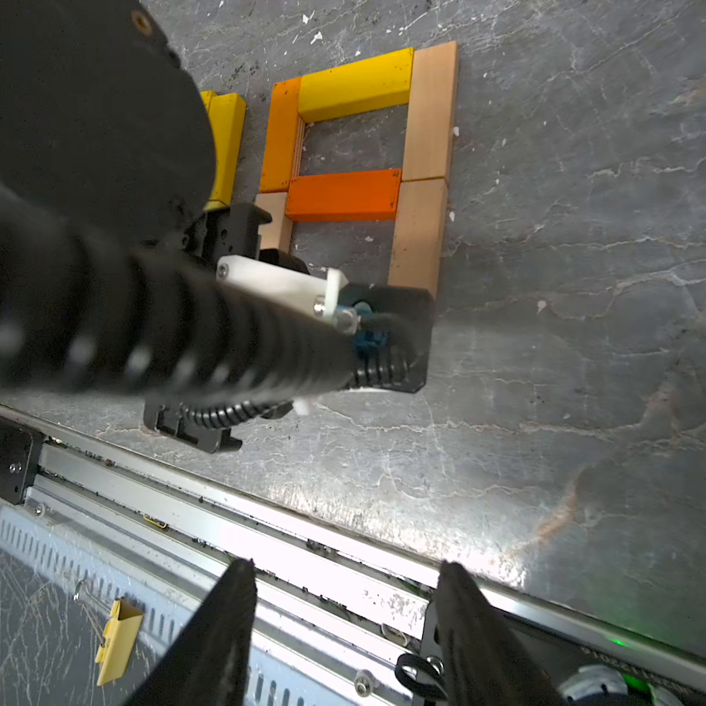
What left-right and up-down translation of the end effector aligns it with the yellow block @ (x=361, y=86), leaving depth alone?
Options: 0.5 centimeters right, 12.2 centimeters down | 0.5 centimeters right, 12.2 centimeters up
0.5 centimeters right, 12.2 centimeters up

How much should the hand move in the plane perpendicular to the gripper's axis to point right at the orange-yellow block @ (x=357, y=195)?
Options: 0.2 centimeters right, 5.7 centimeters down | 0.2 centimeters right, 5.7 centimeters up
0.2 centimeters right, 5.7 centimeters up

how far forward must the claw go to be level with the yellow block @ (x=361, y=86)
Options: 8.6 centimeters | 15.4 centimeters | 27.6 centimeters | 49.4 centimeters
27.6 centimeters

